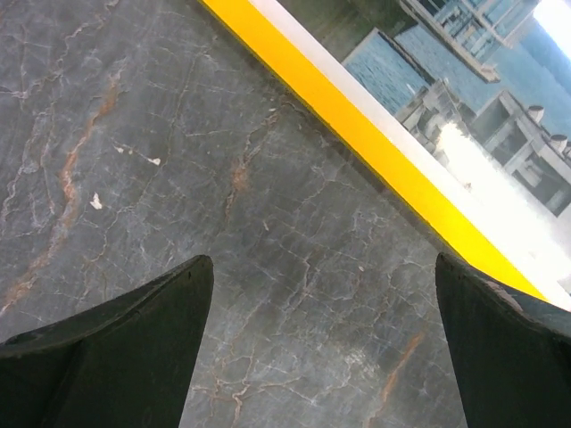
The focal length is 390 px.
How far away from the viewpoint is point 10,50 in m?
0.270

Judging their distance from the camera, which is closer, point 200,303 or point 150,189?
point 200,303

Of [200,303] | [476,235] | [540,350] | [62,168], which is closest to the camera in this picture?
[540,350]

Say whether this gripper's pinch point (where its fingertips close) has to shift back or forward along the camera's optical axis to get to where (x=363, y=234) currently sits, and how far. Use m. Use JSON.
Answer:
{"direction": "forward", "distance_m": 0.115}

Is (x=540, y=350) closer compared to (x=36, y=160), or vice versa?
(x=540, y=350)

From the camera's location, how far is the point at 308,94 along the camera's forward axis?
0.804 feet

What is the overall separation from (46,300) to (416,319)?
25.1 centimetres

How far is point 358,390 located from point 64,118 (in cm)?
27.1

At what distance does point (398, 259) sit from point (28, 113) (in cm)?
26.5

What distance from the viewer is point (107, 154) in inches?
10.60

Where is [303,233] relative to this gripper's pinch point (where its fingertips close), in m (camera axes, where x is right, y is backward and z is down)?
(-0.001, -0.117, -0.006)

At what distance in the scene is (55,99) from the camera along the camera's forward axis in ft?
0.884

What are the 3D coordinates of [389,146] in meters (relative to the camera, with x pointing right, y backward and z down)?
(0.067, -0.244, -0.044)

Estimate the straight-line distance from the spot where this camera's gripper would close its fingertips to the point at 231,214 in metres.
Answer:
0.130

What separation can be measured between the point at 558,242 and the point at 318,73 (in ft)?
0.658

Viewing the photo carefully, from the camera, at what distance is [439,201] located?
0.812 feet

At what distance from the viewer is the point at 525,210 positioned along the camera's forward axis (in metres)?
0.249

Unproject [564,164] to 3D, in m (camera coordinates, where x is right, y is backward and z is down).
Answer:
(0.197, -0.252, -0.035)

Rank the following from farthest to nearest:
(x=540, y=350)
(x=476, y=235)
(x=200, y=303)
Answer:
(x=476, y=235), (x=200, y=303), (x=540, y=350)

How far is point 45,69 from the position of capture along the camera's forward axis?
269 mm

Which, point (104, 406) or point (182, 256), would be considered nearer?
point (104, 406)

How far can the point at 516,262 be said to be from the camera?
248 millimetres

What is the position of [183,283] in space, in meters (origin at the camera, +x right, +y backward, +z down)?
(-0.031, -0.121, 0.021)

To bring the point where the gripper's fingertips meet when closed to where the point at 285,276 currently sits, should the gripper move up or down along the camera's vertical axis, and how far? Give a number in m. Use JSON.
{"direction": "down", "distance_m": 0.024}

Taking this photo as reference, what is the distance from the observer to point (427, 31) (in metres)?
0.253

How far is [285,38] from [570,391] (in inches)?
9.33

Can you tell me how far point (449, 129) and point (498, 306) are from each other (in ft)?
0.627
